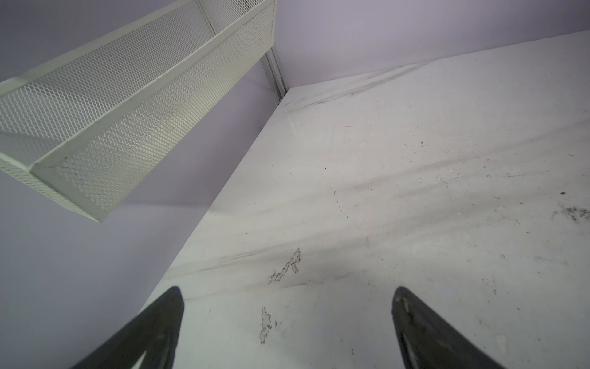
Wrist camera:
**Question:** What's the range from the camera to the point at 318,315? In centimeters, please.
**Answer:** ~18.8 cm.

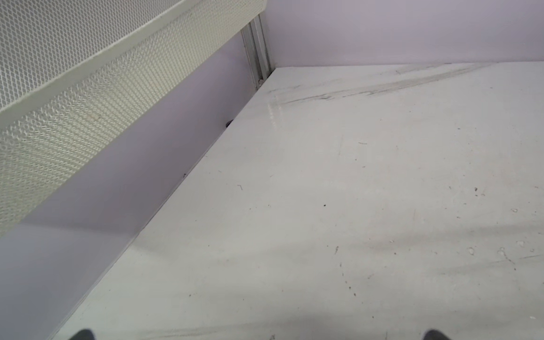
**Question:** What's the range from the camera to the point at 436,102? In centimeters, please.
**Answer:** ~38.1 cm.

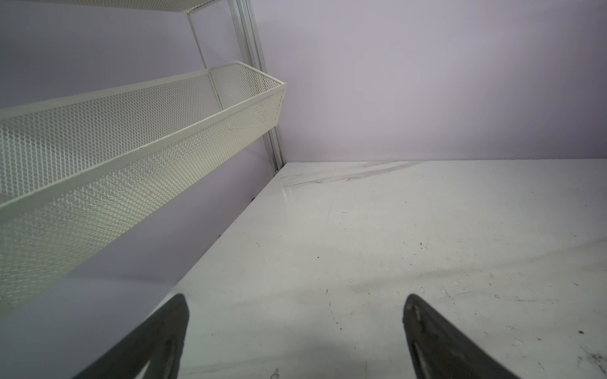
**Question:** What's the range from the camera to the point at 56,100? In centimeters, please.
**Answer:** ~20.0 cm.

